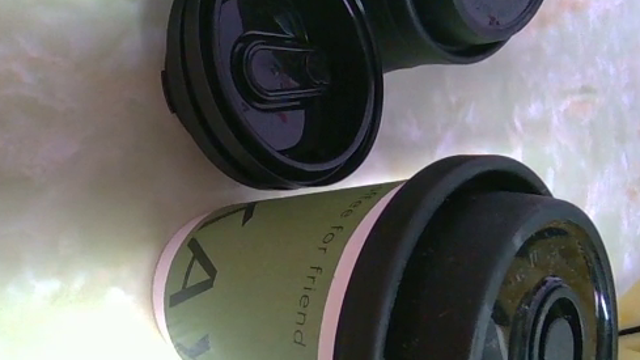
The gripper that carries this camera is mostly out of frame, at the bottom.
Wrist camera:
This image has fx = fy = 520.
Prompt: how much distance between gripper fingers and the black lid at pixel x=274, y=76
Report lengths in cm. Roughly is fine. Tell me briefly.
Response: roughly 12 cm

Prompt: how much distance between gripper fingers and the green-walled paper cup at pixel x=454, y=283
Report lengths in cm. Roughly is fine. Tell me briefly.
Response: roughly 4 cm

